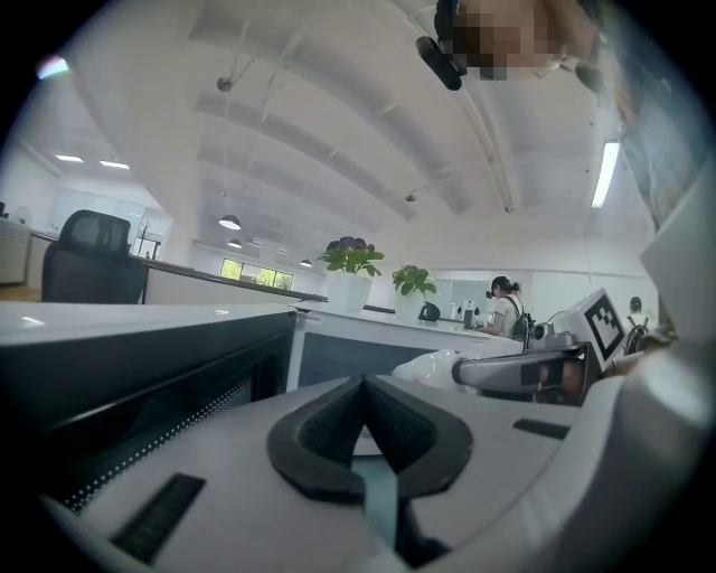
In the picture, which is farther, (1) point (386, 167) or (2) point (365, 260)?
(1) point (386, 167)

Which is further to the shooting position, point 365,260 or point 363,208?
point 363,208

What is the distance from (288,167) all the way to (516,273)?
525.4 centimetres

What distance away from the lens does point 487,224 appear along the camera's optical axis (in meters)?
3.036

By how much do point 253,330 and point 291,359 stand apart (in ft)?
0.388

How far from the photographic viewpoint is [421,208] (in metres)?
3.704

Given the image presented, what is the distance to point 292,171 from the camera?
3110 millimetres

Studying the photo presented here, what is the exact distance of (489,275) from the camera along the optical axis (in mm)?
3196

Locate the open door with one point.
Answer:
(134,375)

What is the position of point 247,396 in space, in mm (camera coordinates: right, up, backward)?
(-107, -104, -127)

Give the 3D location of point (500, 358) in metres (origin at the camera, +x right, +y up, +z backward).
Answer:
(0.131, -0.066, -0.123)

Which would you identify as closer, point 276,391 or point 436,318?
point 276,391

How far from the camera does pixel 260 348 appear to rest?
0.116 m

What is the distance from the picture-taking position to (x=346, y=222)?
471.1 cm

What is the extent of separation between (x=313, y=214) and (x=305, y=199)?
549 millimetres

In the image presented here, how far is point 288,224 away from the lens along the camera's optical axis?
4.765 metres

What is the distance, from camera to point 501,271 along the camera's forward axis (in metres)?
2.879

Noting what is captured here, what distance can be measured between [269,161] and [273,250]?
10.282 feet
